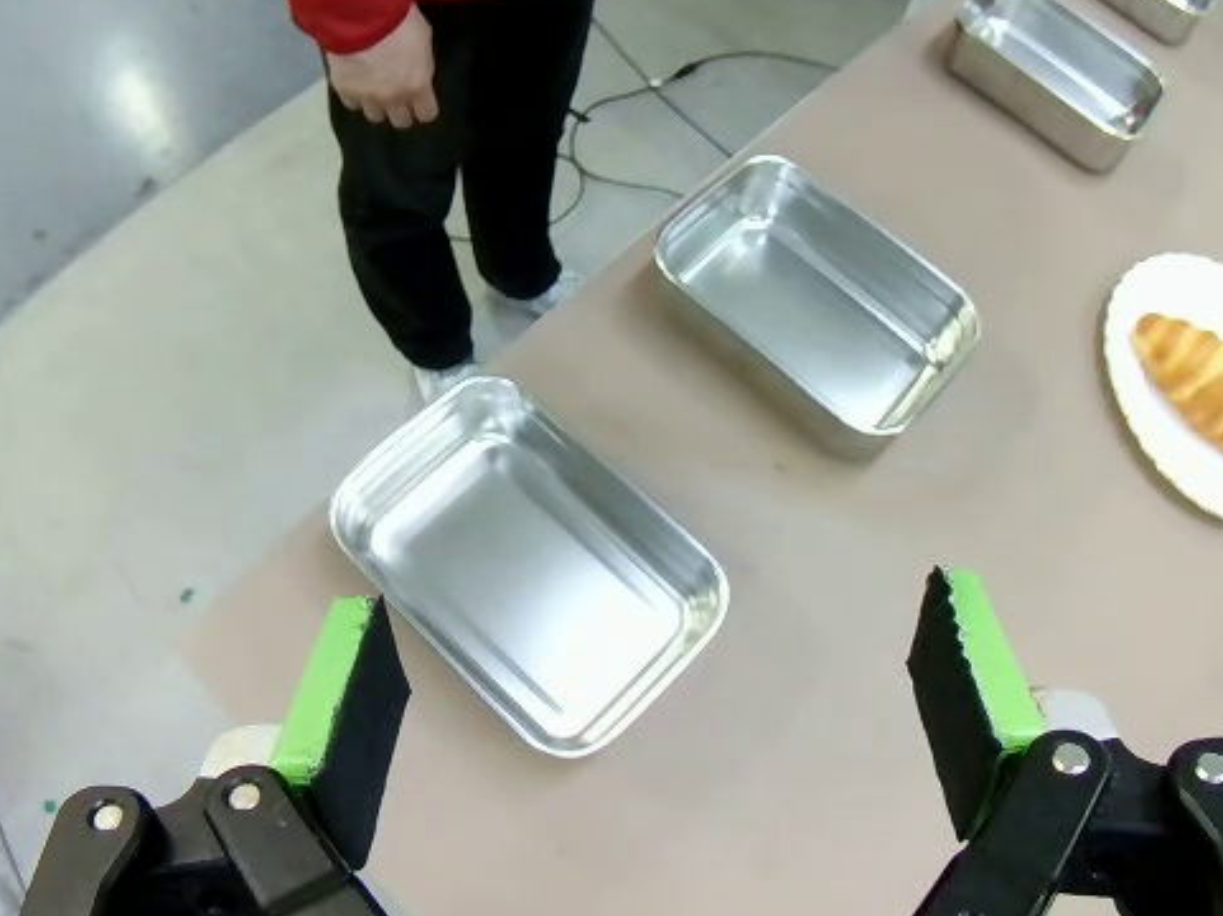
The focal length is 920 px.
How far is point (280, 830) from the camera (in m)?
0.09
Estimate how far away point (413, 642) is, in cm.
46.9
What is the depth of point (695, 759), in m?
0.45
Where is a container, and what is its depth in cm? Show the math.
Pixel: (809, 298)
Edge pixels: (700, 195), (929, 400)
Apparent span = √((929 - 700)² + (400 - 195)²) = 307 px
True span ≈ 19.0 cm
Depth = focal length · true span / apparent span = 920 · 19.0 / 307 = 56.9 cm
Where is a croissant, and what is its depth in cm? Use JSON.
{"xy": [1193, 365], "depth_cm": 54.0}
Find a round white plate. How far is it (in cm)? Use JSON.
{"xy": [1193, 288], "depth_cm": 60.4}
